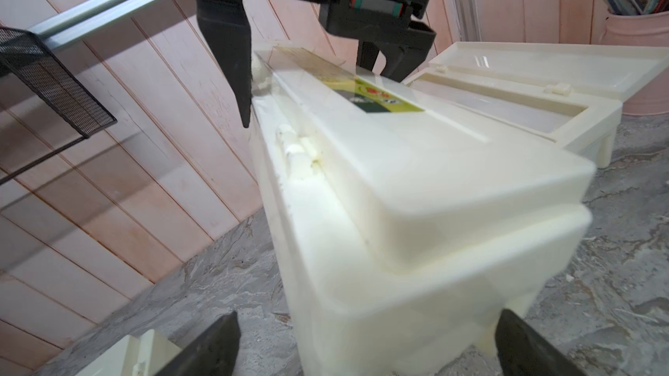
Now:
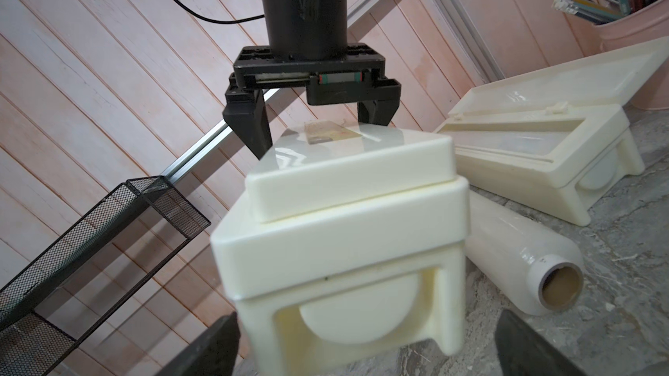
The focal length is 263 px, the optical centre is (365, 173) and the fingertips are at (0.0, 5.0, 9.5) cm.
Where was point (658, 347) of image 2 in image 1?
[607, 315]
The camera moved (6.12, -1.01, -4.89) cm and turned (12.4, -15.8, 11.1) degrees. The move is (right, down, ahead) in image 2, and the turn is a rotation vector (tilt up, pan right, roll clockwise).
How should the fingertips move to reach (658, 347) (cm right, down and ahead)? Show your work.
Match in image 1: (607, 315)
Lens distortion: small
Corrected for the turn = (607, 315) rotated by (-12.4, 15.8, -11.1) degrees = (926, 399)
Parallax in x = 926 - 658 = 268 px
Pixels from centre = 926 - 365 = 561 px
Depth = (focal length * move right - pixels from centre * move ahead) / parallax = (263 * 6.12 - 561 * (-4.89)) / 268 = (1609.56 - (-2743.29)) / 268 = 4352.85 / 268 = 16.2 cm
Right of the camera: about 18.1 cm
Down from the camera: about 10.0 cm
From the fingertips = (right, down, depth) - fingertips = (18.1, 10.0, 16.2) - (0.0, 5.0, 9.5) = (18.1, 5.0, 6.7) cm
Would closing now pinch that exact spot? no
